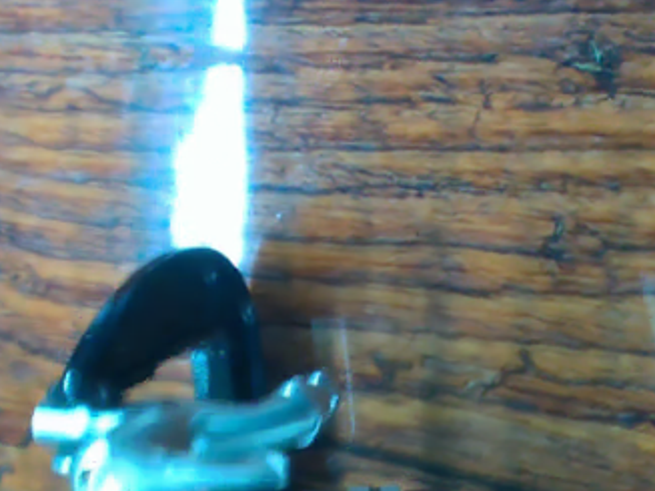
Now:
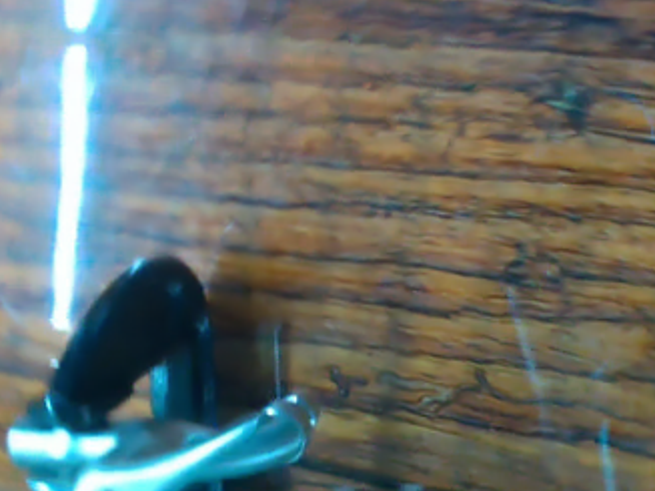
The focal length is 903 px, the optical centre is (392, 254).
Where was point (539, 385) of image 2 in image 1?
[588, 365]
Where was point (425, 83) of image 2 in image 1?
[446, 57]
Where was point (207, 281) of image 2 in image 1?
[248, 270]
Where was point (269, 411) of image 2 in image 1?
[284, 393]
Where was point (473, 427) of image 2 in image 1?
[522, 411]
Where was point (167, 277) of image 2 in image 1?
[201, 266]
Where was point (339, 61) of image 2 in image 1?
[358, 43]
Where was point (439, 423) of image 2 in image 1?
[486, 407]
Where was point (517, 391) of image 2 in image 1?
[565, 372]
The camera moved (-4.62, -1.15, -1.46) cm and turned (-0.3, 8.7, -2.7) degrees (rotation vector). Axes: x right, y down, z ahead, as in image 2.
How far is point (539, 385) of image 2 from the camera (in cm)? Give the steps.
Same point in image 1: (588, 365)
Lens distortion: small
Without the rotation = (588, 365) rotated by (0.3, -8.7, 2.7) degrees = (443, 364)
Parallax in x = 443 - 539 = -96 px
Pixels from centre = 443 - 392 = 51 px
Depth = (focal length * move right - pixels from centre * move ahead) / parallax = (903 * (-4.62) - 51 * (-1.46)) / (-96) = (-4171.86 - (-74.46)) / (-96) = -4097.4 / (-96) = 42.7 cm
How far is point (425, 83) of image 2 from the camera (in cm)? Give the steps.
Same point in image 1: (446, 57)
Lens distortion: small
Without the rotation = (446, 57) rotated by (0.3, -8.7, 2.7) degrees = (318, 51)
Parallax in x = 318 - 425 = -107 px
Pixels from centre = 318 - 392 = -74 px
Depth = (focal length * move right - pixels from centre * move ahead) / parallax = (903 * (-4.62) - (-74) * (-1.46)) / (-107) = (-4171.86 - 108.04) / (-107) = -4279.9 / (-107) = 40.0 cm
